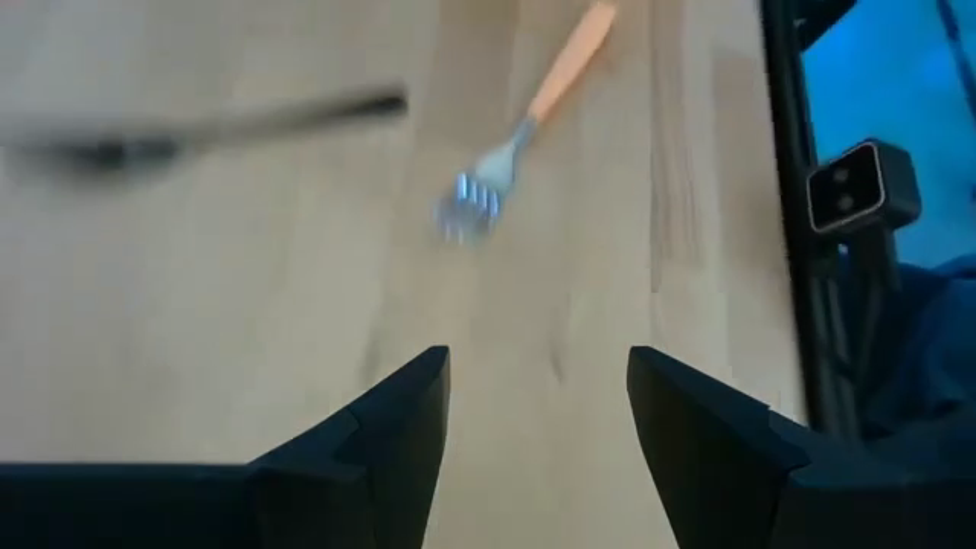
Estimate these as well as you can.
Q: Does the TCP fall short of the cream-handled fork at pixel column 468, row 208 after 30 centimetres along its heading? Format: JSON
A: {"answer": false}
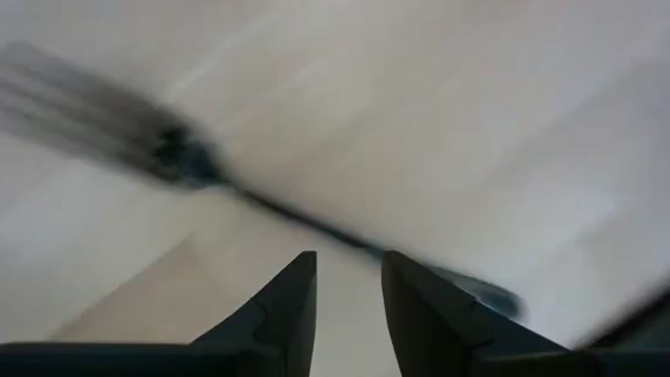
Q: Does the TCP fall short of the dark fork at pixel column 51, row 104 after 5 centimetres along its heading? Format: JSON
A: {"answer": false}
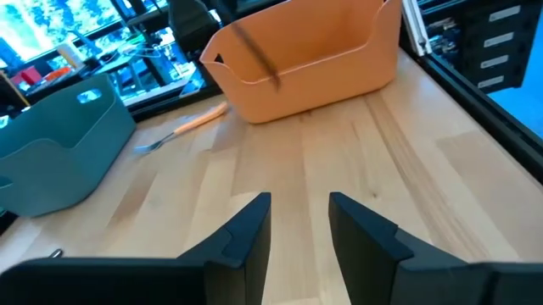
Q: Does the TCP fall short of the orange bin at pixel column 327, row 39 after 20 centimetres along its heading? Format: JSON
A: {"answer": true}
